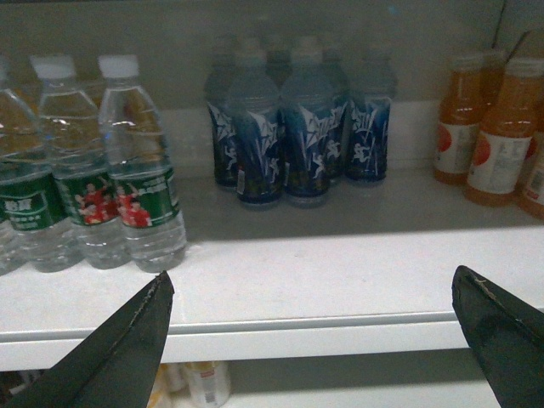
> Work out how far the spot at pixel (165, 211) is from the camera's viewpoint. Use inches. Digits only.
13.9
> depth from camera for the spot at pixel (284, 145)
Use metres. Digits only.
0.480
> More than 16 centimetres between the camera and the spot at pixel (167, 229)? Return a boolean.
true
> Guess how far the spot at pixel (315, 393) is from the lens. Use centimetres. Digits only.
56.8
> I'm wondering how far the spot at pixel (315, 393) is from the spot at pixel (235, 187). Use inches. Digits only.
14.5
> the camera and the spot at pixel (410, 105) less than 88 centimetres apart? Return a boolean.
true
